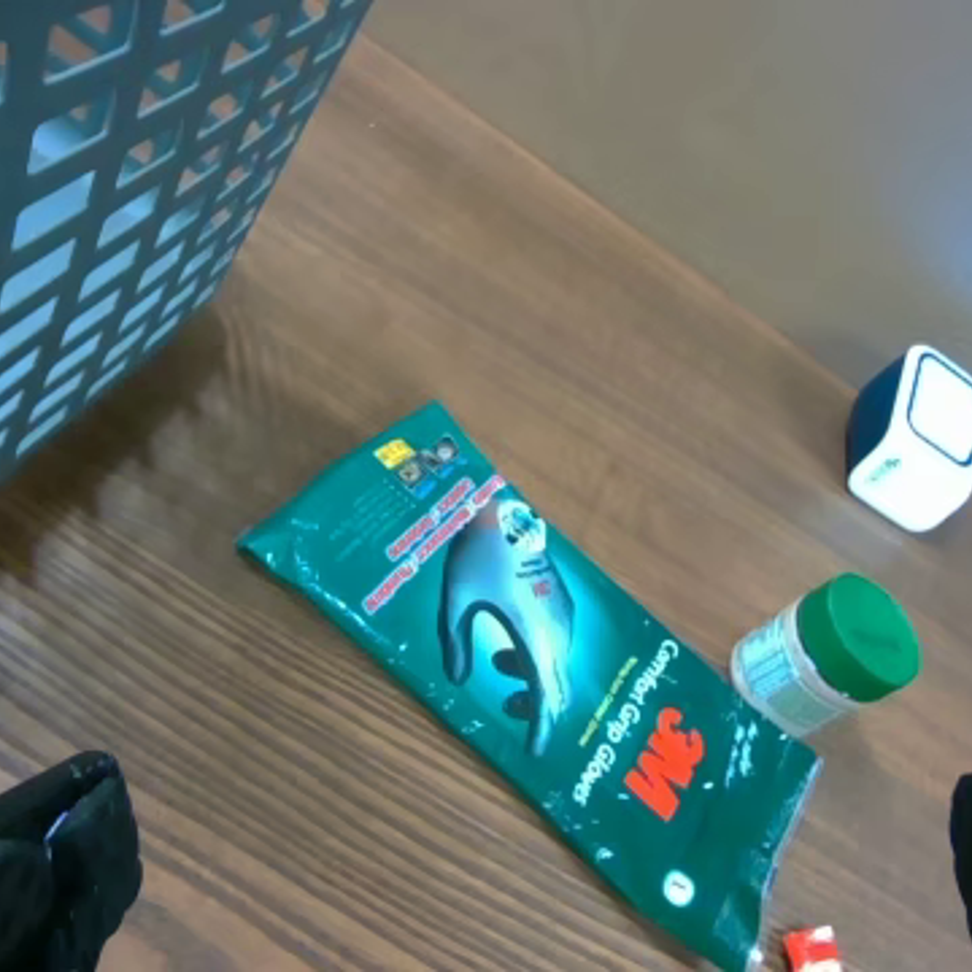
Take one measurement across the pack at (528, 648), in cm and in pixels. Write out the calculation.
Physical span ~ 28.9 cm
Endpoints: (330, 468), (774, 871)
Span in pixels = sqrt((774 - 330)**2 + (871 - 468)**2) = 600 px
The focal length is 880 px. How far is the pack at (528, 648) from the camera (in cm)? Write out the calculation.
Distance = focal length * physical span / span in pixels = 880 * 28.9 / 600 = 42.4 cm
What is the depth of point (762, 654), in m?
0.48
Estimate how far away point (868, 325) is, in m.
0.76
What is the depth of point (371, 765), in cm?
36.3
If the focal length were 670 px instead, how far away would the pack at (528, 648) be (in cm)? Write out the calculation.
Distance = focal length * physical span / span in pixels = 670 * 28.9 / 600 = 32.3 cm
